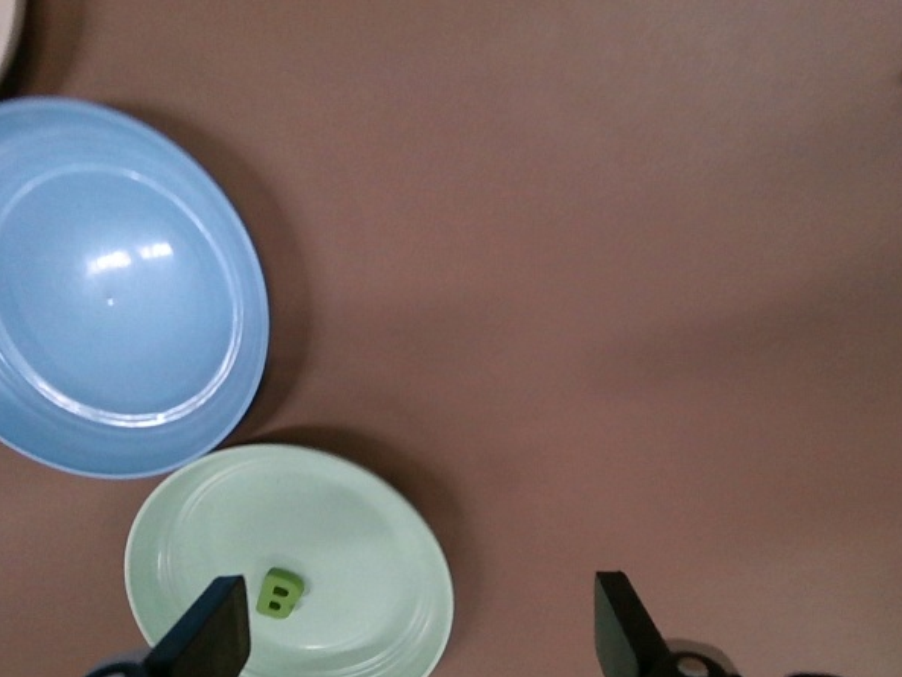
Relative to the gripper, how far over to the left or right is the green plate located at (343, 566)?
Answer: left by 61 millimeters
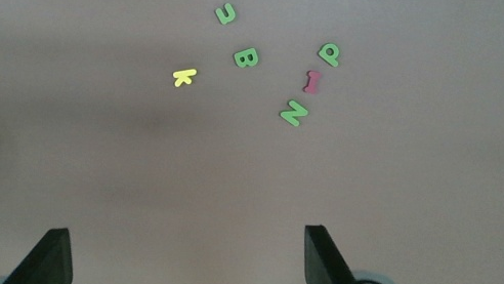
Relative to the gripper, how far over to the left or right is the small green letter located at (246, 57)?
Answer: right by 59 millimeters
